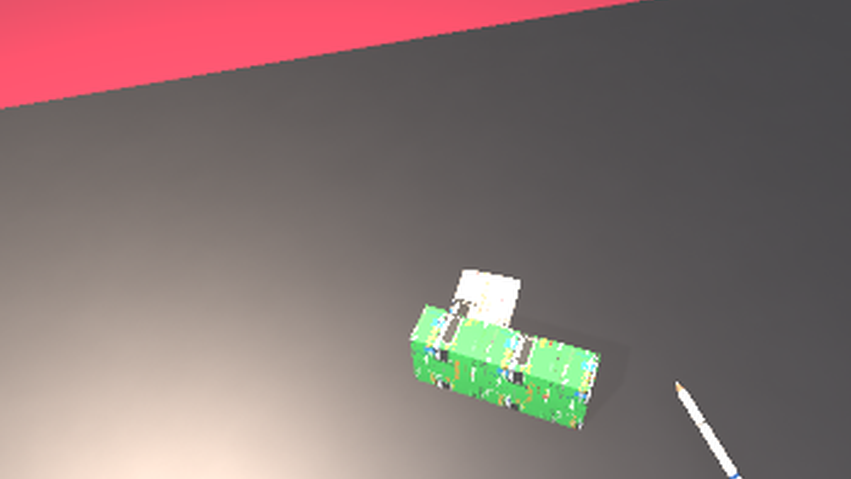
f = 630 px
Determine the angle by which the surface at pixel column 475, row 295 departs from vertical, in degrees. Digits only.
90
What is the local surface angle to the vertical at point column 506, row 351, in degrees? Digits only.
89
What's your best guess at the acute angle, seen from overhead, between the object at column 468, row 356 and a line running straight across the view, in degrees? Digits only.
22
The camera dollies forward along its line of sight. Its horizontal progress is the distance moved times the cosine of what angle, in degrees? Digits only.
48
